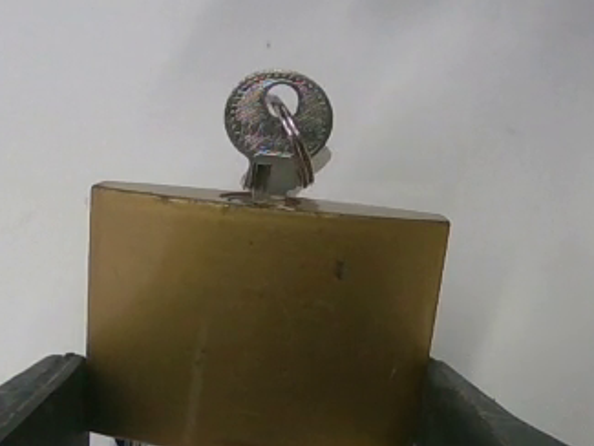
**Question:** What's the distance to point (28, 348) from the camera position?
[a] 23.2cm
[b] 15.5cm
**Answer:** a

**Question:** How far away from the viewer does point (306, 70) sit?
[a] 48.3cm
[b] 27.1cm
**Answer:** b

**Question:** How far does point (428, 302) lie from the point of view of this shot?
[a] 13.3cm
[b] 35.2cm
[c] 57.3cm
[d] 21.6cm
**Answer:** a

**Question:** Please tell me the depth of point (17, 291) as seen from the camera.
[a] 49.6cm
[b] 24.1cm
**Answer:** b

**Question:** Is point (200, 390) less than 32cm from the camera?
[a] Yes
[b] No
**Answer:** a

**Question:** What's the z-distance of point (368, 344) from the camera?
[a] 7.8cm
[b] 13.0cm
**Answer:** b

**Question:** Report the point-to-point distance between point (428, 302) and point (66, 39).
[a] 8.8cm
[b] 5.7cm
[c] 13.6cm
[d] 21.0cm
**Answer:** d

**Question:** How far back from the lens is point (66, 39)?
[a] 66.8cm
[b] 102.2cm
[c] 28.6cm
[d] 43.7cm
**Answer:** c

